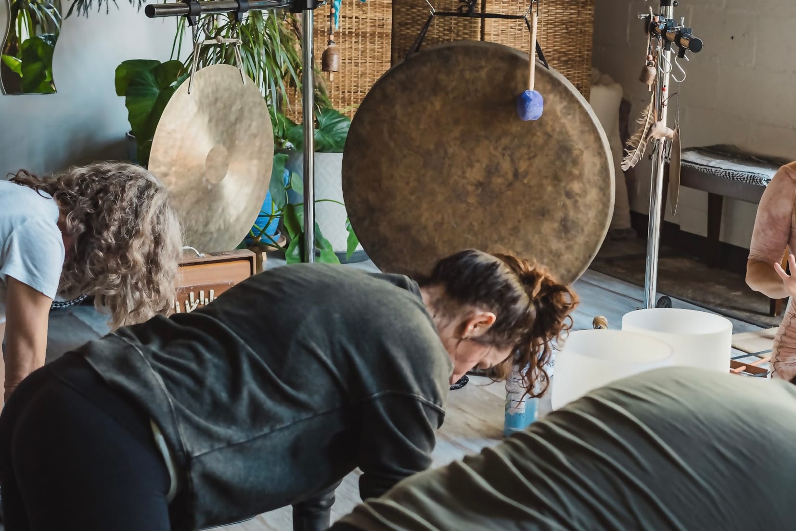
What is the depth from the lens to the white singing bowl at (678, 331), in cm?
223.2
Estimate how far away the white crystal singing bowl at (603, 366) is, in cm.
214.3
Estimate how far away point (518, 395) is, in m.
2.471
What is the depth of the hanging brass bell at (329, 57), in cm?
270.3
